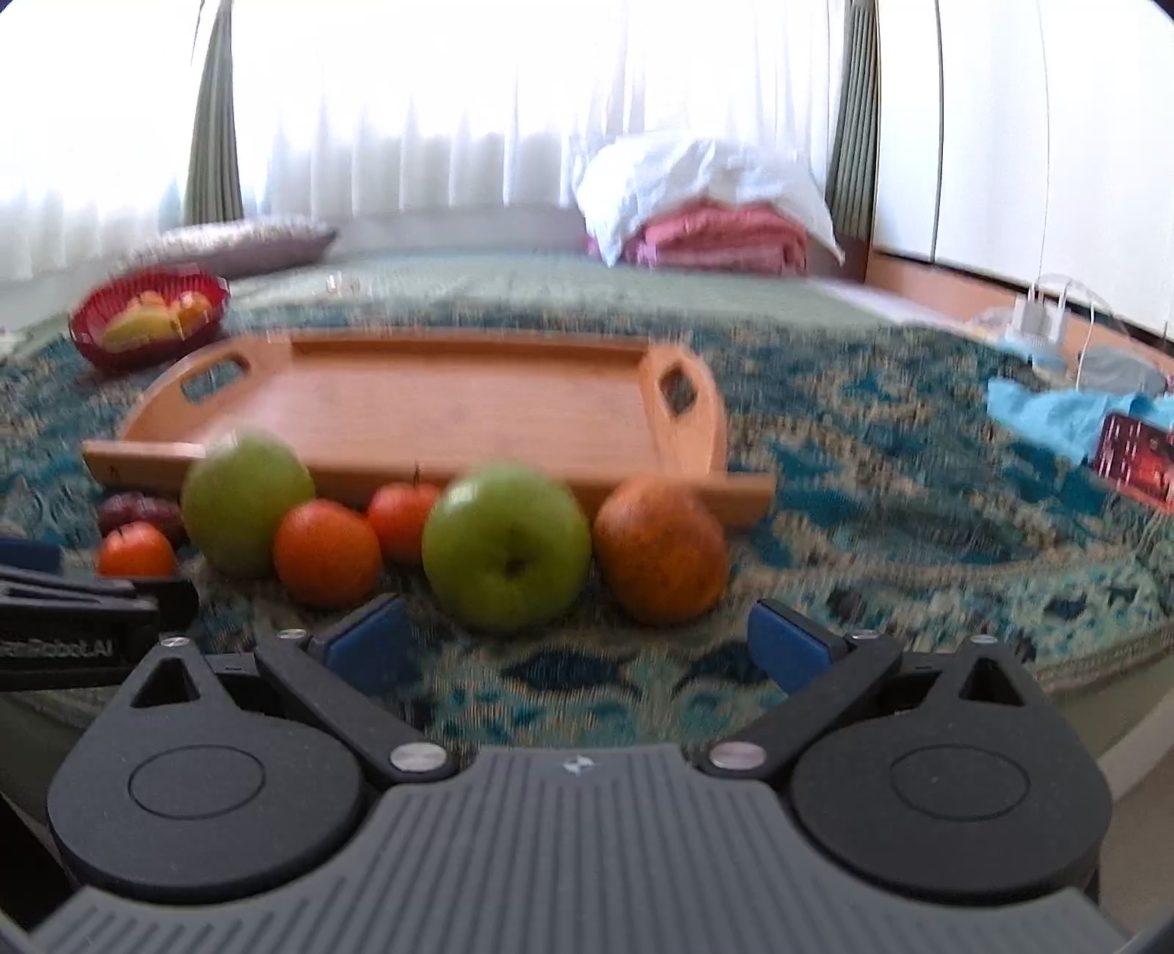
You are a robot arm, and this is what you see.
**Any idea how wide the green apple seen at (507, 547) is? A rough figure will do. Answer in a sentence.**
In reality, the green apple seen at (507, 547) is 0.05 metres wide.

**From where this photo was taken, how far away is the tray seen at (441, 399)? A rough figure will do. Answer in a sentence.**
The tray seen at (441, 399) lies at roughly 0.35 metres from the camera.

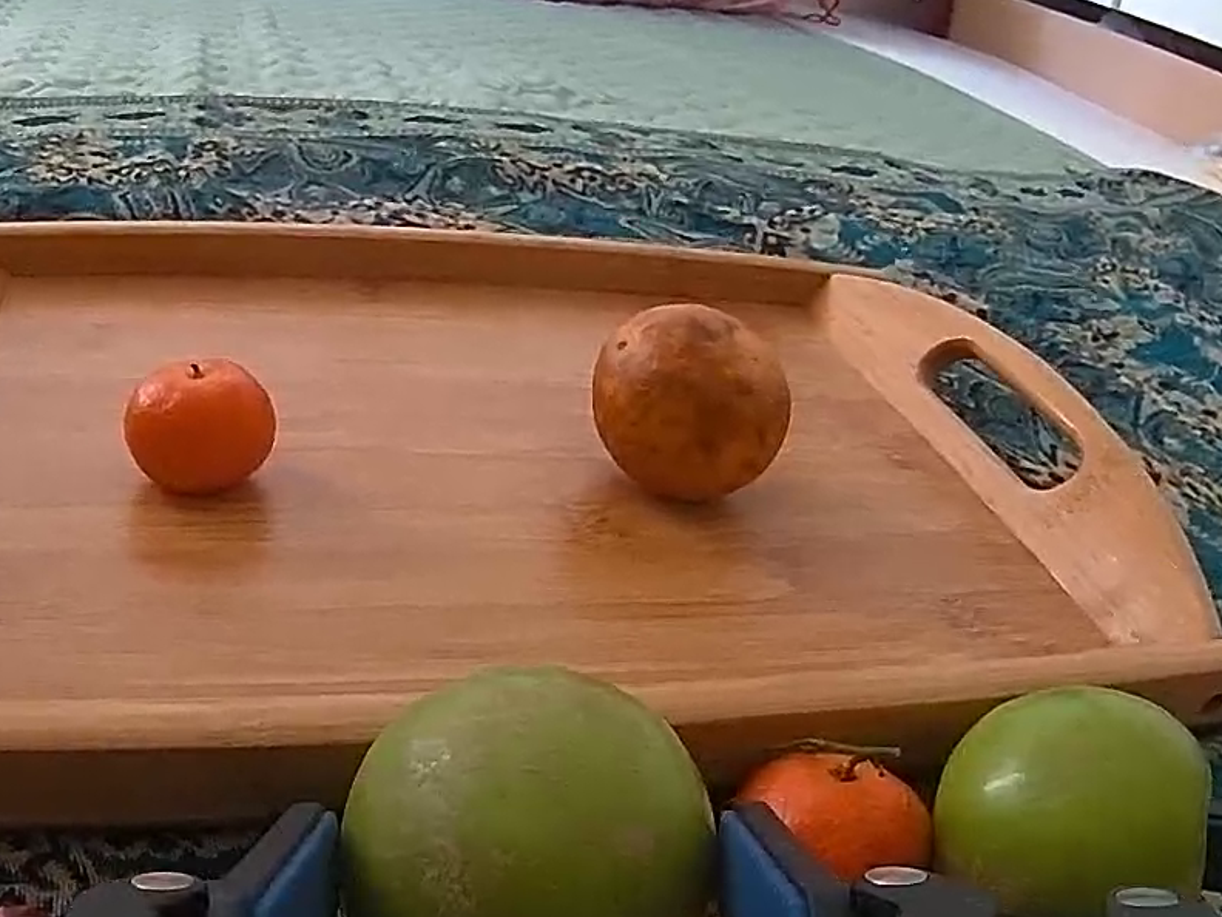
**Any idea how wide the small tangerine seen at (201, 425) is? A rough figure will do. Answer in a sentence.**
In reality, the small tangerine seen at (201, 425) is 0.04 metres wide.

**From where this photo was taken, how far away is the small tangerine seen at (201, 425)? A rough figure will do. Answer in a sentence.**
The small tangerine seen at (201, 425) lies at roughly 0.26 metres from the camera.

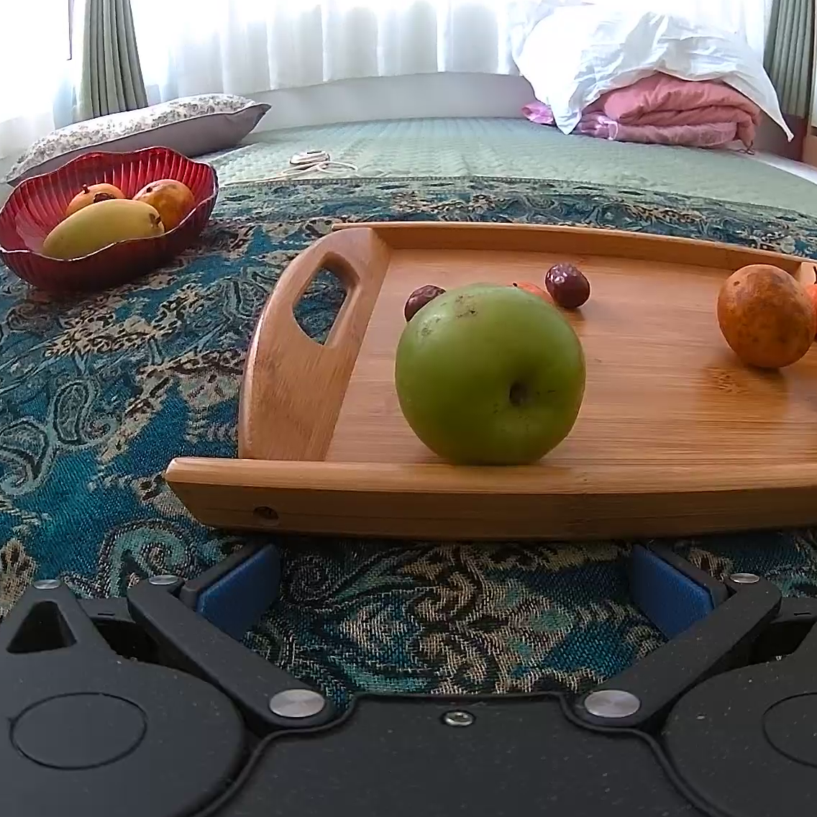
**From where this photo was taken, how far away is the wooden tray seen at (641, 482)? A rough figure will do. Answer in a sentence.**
The wooden tray seen at (641, 482) lies at roughly 0.14 metres from the camera.

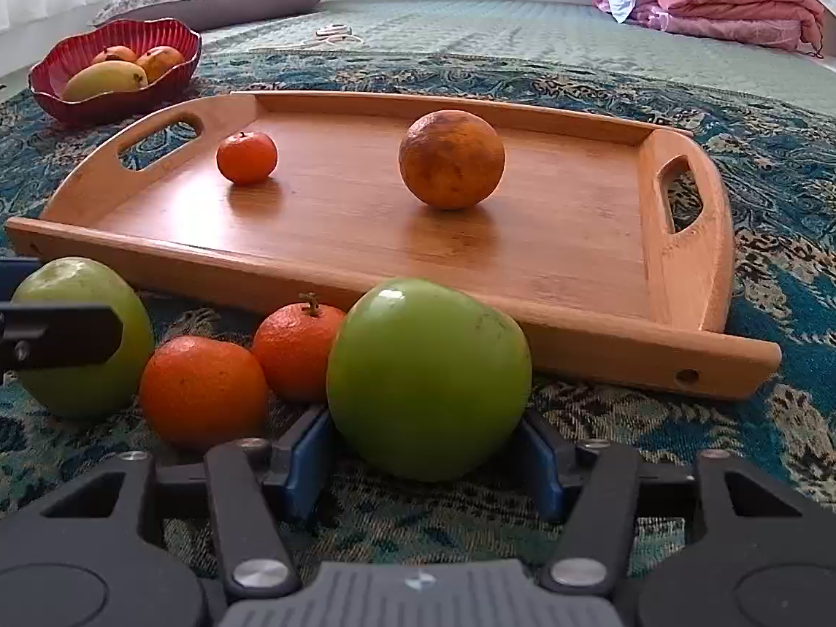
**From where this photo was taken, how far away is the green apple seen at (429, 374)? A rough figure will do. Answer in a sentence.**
The green apple seen at (429, 374) lies at roughly 0.11 metres from the camera.

